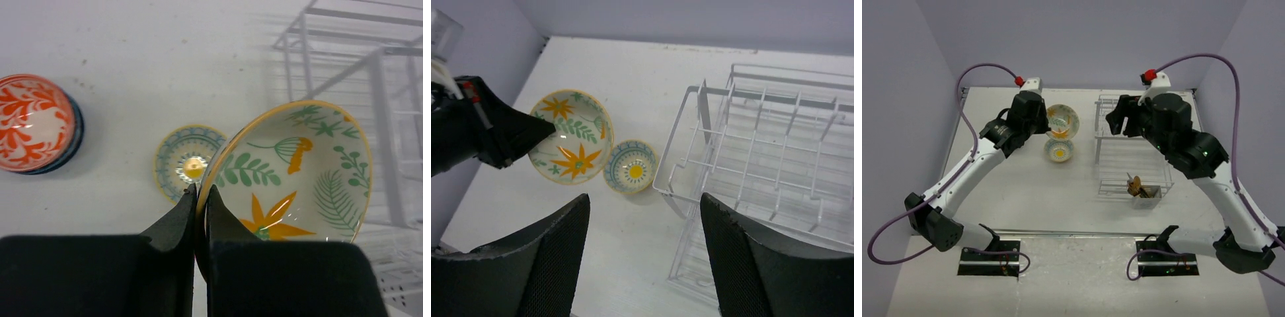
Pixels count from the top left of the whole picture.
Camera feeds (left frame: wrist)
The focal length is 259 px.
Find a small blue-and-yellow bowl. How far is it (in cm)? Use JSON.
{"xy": [180, 163], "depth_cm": 40.9}
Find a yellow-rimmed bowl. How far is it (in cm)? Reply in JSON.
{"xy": [298, 164], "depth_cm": 18.8}
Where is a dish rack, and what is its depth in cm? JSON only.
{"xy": [373, 79], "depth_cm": 22.3}
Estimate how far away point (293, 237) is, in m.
0.188
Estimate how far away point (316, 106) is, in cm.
14.0
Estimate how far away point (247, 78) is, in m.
0.458
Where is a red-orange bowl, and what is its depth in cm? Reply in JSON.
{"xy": [32, 122], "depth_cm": 34.0}
